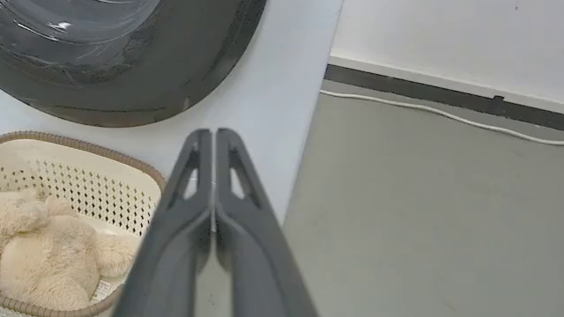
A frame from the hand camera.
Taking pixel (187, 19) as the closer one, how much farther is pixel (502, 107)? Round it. 26 inches.
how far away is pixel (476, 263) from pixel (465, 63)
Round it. 18 inches.
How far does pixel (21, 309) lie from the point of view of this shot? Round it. 17 inches.
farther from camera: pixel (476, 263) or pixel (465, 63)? Pixel (465, 63).
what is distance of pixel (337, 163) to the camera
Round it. 35 inches.
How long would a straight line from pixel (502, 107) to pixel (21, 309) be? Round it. 40 inches.
